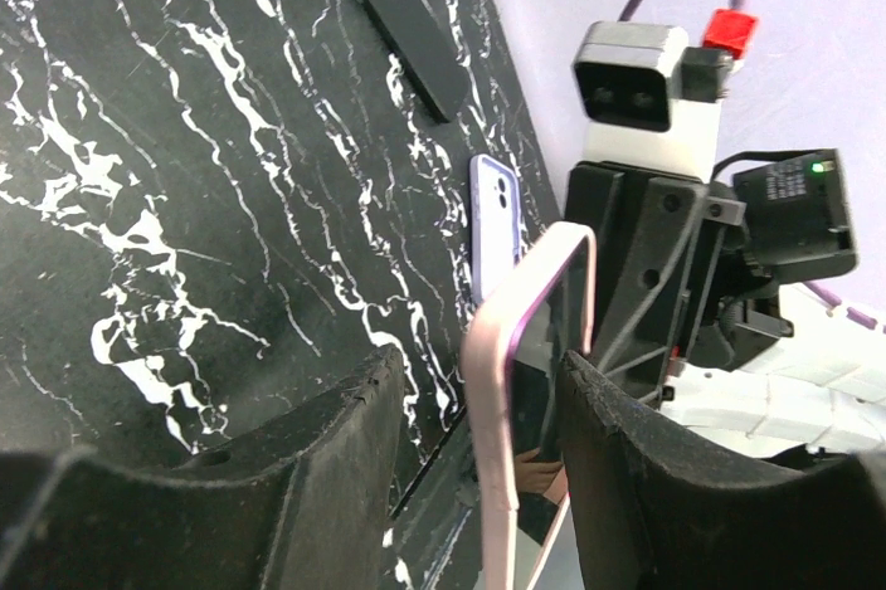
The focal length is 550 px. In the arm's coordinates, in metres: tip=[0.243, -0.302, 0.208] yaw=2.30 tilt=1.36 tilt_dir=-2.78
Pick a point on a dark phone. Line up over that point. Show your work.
Dark phone: at (400, 18)
Where the gripper would land: (477, 358)
Gap right in the picture ≈ 0.159 m (measured parallel to the ground, though from here the point appears left of the landing spot)
Gap up in the picture ≈ 0.317 m
Picture right, in the arm's axes = (cos(yaw), sin(yaw)) = (cos(2.30), sin(2.30)) = (-0.666, 0.746)
Picture up, in the arm's axes = (-sin(yaw), cos(yaw)) = (-0.746, -0.666)
Move = gap right × picture right + gap up × picture up = 0.159 × (-0.666, 0.746) + 0.317 × (-0.746, -0.666) = (-0.342, -0.093) m
New position = tip + move = (0.243, -0.302) + (-0.342, -0.093) = (-0.099, -0.395) m
Distance to move = √((-0.342)² + (-0.093)²) = 0.354 m
Already lined up (within 0.02 m)? 0.354 ≥ 0.02, so no
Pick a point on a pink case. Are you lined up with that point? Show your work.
Pink case: at (509, 307)
Where the gripper would land: (477, 358)
Gap right in the picture ≈ -0.004 m
Gap up in the picture ≈ 0.012 m
Picture right, in the arm's axes = (cos(yaw), sin(yaw)) = (cos(2.30), sin(2.30)) = (-0.666, 0.746)
Picture up, in the arm's axes = (-sin(yaw), cos(yaw)) = (-0.746, -0.666)
Move = gap right × picture right + gap up × picture up = -0.004 × (-0.666, 0.746) + 0.012 × (-0.746, -0.666) = (-0.006, -0.011) m
New position = tip + move = (0.243, -0.302) + (-0.006, -0.011) = (0.237, -0.313) m
Distance to move = √((-0.006)² + (-0.011)²) = 0.013 m
Lined up (within 0.02 m)? 0.013 < 0.02, so yes
